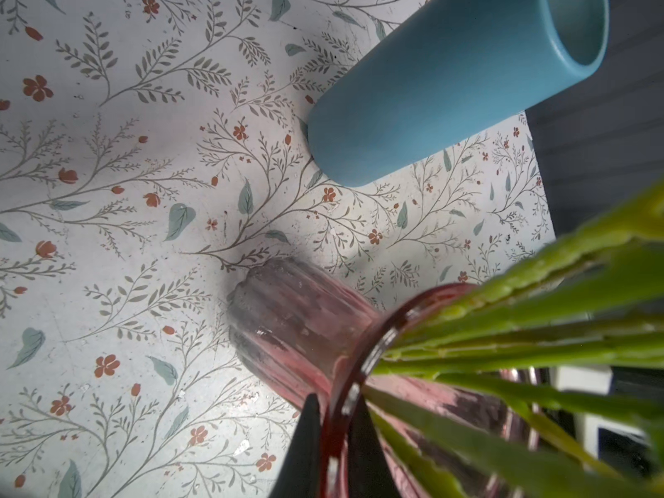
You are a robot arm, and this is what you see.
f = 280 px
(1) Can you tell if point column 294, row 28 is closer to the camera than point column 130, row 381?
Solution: no
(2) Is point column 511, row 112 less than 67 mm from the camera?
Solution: no
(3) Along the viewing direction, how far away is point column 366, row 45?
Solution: 331 mm
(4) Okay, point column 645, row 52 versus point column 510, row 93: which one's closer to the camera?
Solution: point column 510, row 93
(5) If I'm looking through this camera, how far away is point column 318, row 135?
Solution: 269 mm
